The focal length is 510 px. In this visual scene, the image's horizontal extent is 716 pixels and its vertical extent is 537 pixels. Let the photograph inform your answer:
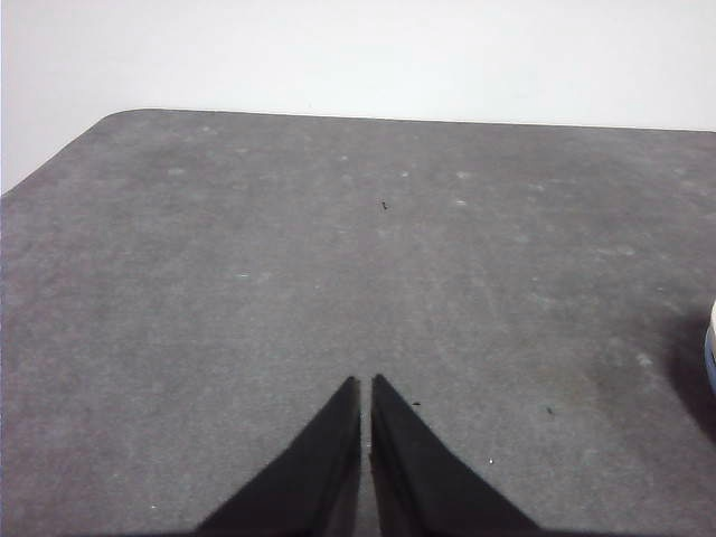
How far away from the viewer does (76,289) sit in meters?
0.341

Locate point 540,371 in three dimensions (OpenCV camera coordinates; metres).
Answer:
(0.102, 0.061, 0.299)

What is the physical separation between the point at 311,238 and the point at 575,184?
1.013ft

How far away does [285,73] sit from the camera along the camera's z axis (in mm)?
673

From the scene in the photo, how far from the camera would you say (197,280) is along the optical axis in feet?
1.173

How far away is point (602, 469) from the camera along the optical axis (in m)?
0.244

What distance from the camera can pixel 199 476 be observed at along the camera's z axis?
229mm

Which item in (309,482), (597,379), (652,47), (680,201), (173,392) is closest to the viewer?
(309,482)

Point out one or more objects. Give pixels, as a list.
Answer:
- plates (713, 341)

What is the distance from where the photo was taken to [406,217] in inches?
18.08

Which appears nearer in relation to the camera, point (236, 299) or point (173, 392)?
point (173, 392)

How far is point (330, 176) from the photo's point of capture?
529 millimetres

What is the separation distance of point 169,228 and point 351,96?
1.223 ft

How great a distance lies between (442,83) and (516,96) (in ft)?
0.353

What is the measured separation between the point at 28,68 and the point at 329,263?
0.535 m

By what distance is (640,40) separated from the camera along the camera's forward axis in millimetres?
678

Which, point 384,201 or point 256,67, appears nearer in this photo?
point 384,201

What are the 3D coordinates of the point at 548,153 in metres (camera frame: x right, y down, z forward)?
(0.223, -0.142, 0.626)
